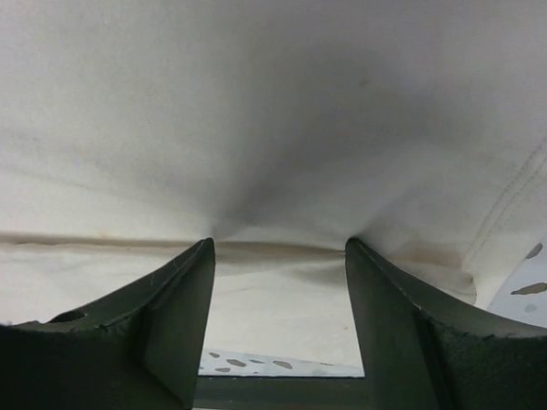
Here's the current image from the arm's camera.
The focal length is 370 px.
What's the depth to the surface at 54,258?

18.3 cm.

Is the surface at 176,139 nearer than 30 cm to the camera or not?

Yes.

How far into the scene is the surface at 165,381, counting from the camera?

8.8 cm.

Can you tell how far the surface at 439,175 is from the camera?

11.1 cm.

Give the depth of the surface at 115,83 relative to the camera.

10.1 cm.

